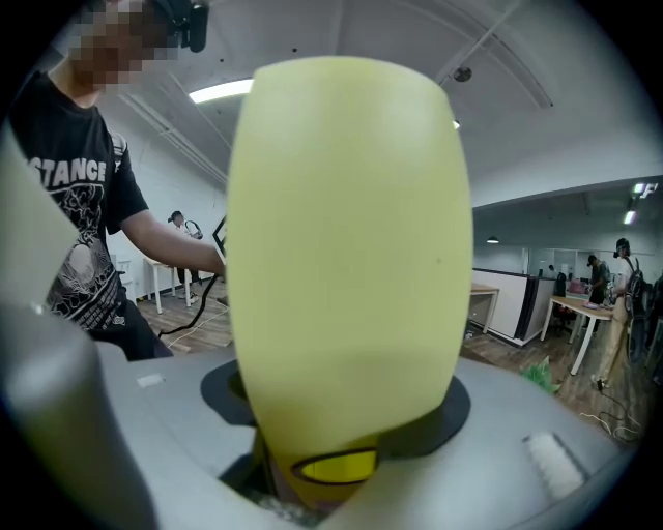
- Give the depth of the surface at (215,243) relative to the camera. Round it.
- 20 centimetres
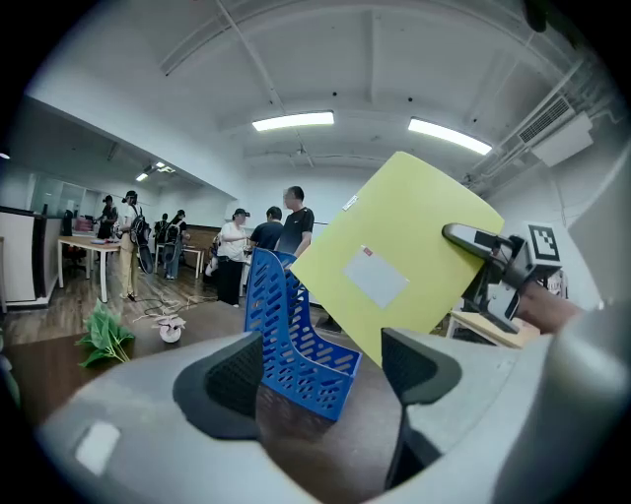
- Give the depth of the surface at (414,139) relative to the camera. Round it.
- 186 centimetres
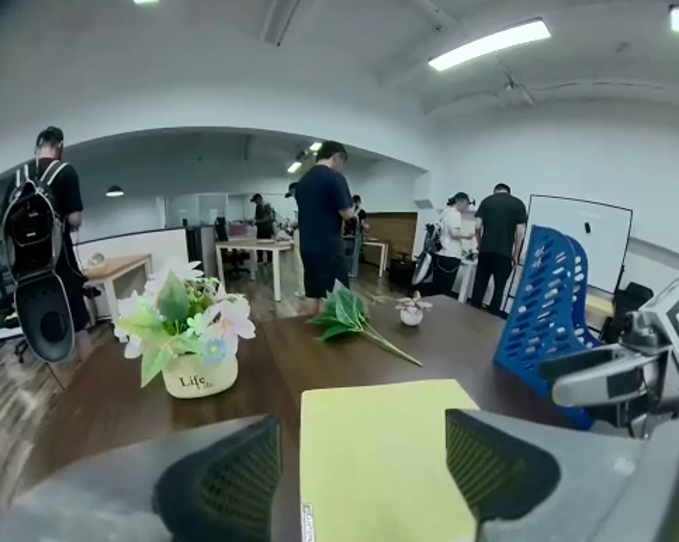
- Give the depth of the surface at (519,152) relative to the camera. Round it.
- 206 centimetres
